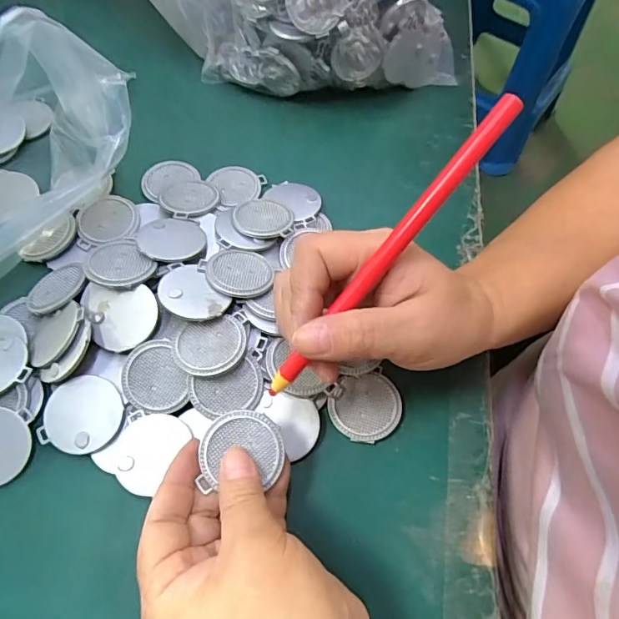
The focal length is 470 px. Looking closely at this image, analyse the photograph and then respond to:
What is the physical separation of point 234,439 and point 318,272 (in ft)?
0.305

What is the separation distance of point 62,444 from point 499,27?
152.1cm

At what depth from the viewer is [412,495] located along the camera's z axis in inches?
9.82

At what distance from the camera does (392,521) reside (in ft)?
0.798

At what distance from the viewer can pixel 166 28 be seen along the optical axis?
15.55 inches

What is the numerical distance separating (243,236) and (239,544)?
182 mm

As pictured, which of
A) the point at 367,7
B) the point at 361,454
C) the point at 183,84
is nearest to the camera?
the point at 361,454

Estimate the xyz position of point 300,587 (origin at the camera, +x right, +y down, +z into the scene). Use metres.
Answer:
(-0.003, 0.100, 0.168)

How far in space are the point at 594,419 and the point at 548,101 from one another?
1.217 metres

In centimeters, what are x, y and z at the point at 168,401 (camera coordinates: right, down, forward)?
(-7.7, 5.1, 25.8)

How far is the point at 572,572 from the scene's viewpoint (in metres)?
0.195

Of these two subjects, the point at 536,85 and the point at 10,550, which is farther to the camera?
the point at 536,85

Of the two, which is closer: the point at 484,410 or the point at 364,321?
the point at 364,321

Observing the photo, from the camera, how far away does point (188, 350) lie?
255 mm

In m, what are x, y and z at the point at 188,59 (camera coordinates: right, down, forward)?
(-0.103, -0.213, 0.399)

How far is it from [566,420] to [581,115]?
1.504m

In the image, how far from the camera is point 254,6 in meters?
0.322

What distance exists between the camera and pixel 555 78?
1133 mm

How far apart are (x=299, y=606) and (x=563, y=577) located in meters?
0.116

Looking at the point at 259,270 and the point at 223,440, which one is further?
the point at 259,270

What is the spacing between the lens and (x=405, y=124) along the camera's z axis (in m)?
0.379

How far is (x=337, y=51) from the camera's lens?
0.332 meters

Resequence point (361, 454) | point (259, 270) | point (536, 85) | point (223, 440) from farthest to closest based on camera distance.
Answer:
1. point (536, 85)
2. point (259, 270)
3. point (361, 454)
4. point (223, 440)
